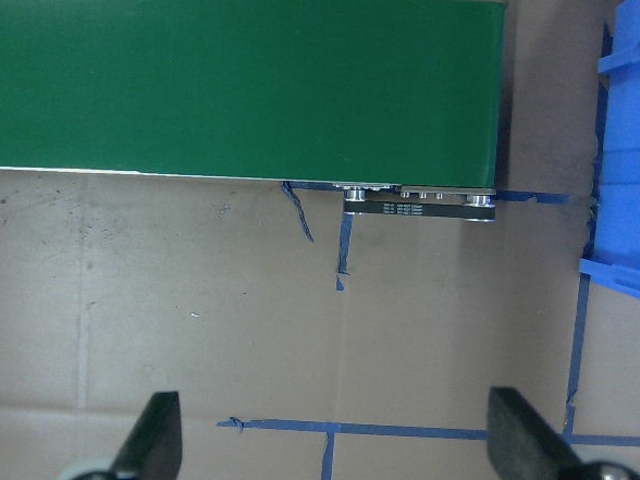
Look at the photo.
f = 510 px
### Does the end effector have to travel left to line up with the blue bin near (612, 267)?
No

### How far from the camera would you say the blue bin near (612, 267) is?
0.441 meters

